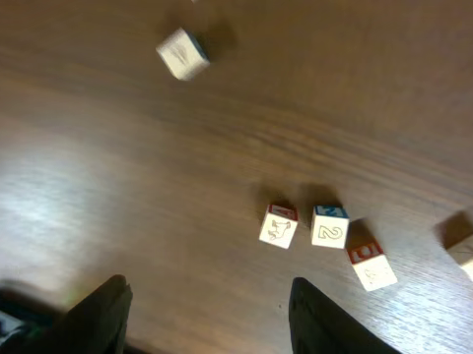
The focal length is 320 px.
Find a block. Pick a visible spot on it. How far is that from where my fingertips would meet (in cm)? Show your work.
Where the fingertips would meet: at (206, 293), depth ≈ 9.5 cm
Block: at (184, 58), depth ≈ 29.2 cm
Forward = object depth − fingertip depth = 29.2 − 9.5 = 19.7 cm
Right of the fingertips ≈ -2.0 cm
Down from the fingertips ≈ -14.2 cm
Distance = √(forward² + right² + down²) = √(19.7² + (-2.0)² + (-14.2)²) = 24.4 cm
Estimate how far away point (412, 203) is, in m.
0.302
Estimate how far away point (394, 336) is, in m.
0.338
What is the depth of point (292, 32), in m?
0.293
